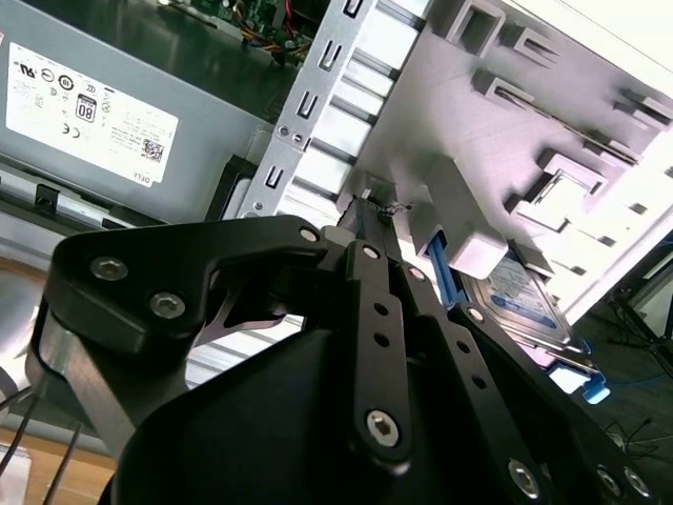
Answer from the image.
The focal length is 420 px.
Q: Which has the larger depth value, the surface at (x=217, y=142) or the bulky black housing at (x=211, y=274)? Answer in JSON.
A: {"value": "surface at (x=217, y=142)"}
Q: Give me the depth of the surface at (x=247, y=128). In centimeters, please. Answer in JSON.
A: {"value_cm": 20.0}
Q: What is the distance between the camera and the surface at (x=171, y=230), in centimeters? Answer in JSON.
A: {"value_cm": 9.2}
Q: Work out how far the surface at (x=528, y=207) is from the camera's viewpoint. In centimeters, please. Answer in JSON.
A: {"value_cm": 37.0}
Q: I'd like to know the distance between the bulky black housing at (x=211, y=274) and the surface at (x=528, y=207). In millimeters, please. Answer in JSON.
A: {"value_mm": 349}
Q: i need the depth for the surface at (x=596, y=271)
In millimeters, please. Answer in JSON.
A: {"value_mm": 425}
